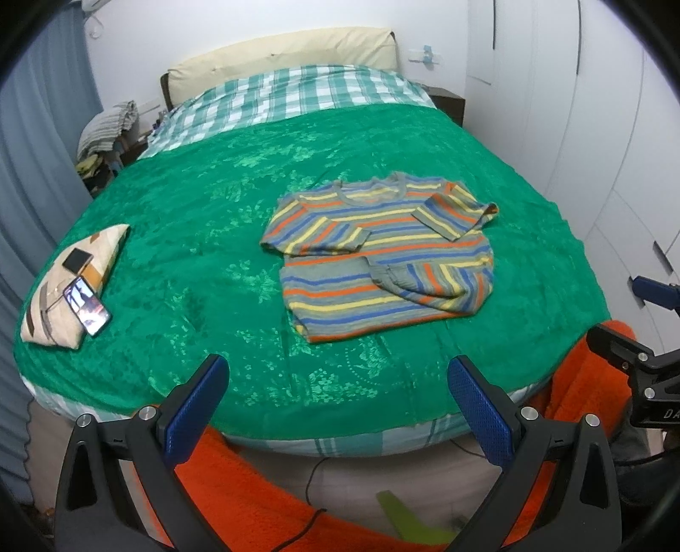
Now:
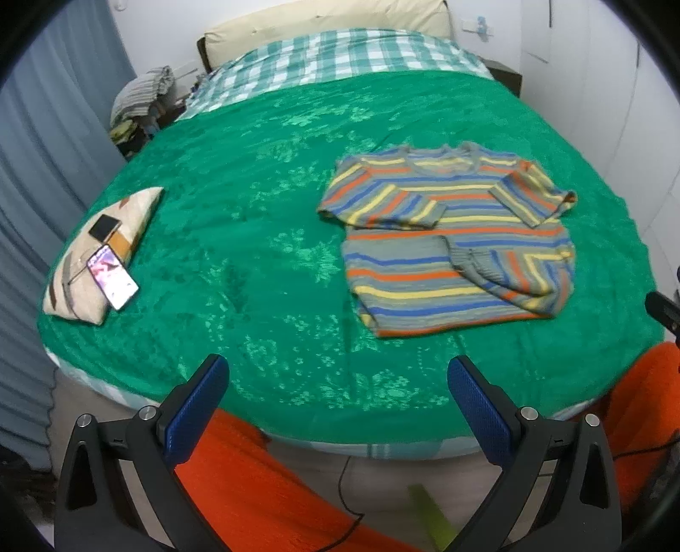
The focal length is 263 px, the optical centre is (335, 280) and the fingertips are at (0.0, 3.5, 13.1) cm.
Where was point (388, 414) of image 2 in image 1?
[327, 408]
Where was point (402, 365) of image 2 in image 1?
[333, 364]
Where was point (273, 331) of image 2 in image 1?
[227, 344]
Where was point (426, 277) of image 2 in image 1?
[350, 291]
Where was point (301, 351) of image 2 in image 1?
[249, 359]
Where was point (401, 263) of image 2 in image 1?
[329, 282]
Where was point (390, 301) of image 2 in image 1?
[319, 313]
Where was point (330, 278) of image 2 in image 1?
[271, 298]
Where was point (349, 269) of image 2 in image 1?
[284, 290]
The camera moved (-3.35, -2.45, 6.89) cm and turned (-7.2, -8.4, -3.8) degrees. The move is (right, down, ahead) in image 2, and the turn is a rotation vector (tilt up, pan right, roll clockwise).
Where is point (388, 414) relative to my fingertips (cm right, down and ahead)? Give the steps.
Same point in image 1: (327, 408)
Lens distortion: too large to triangulate
Estimated depth ≈ 26.4 cm
Right of the camera ≈ 5.9 cm
Down from the camera ≈ 15.1 cm
From the fingertips = (right, down, depth) - fingertips = (5.9, 15.1, 26.4) - (0.0, 3.5, 13.1) = (5.9, 11.6, 13.3) cm
Would the fingertips close on that exact spot? no
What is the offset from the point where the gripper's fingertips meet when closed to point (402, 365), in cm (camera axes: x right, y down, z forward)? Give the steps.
Same point in image 1: (333, 364)
Lens distortion: too large to triangulate
Estimated depth ≈ 27.3 cm
Right of the camera ≈ 7.4 cm
Down from the camera ≈ 9.4 cm
From the fingertips = (right, down, depth) - fingertips = (7.4, 9.4, 27.3) - (0.0, 3.5, 13.1) = (7.4, 5.9, 14.2) cm
Would the fingertips close on that exact spot? no
